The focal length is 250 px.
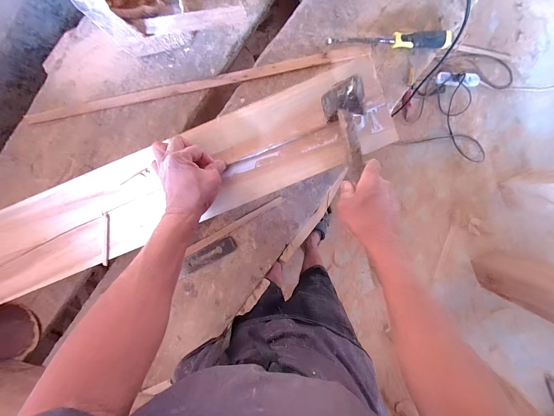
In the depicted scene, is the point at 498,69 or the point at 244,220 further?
the point at 498,69

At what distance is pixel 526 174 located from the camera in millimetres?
1169

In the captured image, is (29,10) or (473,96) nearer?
(29,10)

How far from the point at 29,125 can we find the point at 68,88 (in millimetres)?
126

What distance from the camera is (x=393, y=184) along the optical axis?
50.58 inches

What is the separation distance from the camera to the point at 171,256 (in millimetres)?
321

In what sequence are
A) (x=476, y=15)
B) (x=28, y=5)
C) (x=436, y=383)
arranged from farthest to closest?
(x=476, y=15), (x=28, y=5), (x=436, y=383)

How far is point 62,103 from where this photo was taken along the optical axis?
562 mm

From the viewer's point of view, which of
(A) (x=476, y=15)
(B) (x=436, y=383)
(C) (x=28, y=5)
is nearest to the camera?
(B) (x=436, y=383)

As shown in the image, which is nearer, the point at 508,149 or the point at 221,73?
the point at 221,73

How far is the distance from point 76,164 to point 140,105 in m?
0.21

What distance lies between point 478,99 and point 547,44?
409 millimetres

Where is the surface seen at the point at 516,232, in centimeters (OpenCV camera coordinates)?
(119.9, 12.1, 123.5)

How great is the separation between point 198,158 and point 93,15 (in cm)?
30.0

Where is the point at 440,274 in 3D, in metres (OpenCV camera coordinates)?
(0.870, 0.352, 1.316)

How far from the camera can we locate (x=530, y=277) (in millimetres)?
1055

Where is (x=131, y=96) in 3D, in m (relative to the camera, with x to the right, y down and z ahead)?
(-0.329, -0.252, 0.560)

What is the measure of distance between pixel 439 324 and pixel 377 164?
0.727 ft

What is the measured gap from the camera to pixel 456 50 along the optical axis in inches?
46.54

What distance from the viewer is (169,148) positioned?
37.8 cm

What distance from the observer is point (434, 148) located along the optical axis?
1.26 metres

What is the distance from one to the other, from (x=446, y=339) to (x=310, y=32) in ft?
1.99

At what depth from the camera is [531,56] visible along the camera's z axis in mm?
1175
